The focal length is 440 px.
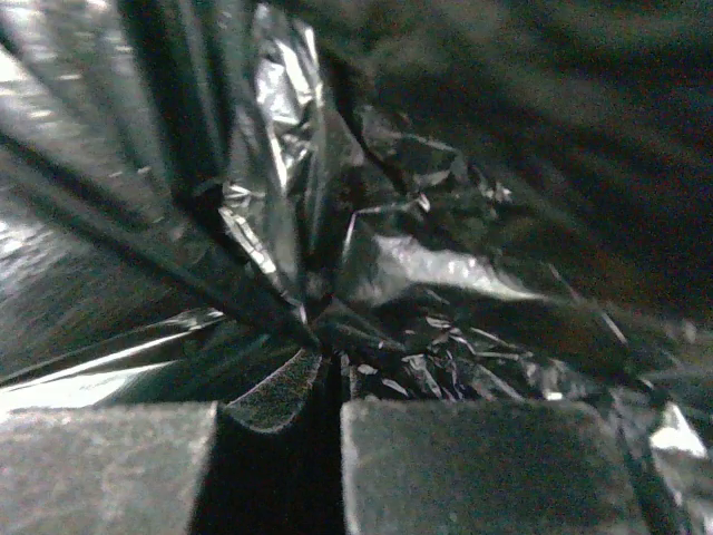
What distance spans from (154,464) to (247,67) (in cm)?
18.4

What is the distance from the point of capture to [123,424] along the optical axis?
1.30 inches

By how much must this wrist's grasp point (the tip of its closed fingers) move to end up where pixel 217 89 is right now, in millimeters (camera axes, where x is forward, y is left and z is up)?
(35, 54, 96)

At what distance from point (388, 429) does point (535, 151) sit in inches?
7.12

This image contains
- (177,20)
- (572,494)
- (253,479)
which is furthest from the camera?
(177,20)

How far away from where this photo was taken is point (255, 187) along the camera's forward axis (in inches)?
7.20

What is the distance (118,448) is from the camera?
1.25 inches

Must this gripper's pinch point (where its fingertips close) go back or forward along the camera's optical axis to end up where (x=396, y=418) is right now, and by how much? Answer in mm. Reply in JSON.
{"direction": "back", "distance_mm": 115}

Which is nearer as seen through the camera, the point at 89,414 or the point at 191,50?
the point at 89,414

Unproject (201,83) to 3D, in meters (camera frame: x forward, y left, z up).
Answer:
(0.183, 0.067, 0.079)

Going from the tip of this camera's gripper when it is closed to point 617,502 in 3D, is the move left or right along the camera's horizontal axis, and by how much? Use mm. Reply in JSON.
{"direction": "right", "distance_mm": 23}

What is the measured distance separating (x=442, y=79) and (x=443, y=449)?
18.7 centimetres

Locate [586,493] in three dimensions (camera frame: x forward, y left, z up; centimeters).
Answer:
(2.9, -1.5, -1.5)

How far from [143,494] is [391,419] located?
1.9 centimetres

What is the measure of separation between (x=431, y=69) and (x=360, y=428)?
184mm

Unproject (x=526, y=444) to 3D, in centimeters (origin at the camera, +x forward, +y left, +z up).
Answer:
(3.2, -1.2, -1.3)

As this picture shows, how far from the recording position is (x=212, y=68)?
0.601 ft

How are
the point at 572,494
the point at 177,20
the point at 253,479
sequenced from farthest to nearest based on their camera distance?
the point at 177,20, the point at 253,479, the point at 572,494

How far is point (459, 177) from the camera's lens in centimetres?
18.3

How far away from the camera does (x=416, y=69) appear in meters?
0.189

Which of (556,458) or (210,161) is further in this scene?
(210,161)

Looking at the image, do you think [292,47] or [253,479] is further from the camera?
[292,47]

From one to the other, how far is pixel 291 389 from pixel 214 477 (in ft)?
0.150

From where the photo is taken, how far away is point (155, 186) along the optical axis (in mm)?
179

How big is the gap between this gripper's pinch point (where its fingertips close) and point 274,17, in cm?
13.4

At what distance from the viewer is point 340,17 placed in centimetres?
18.5

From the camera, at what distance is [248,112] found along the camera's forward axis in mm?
183
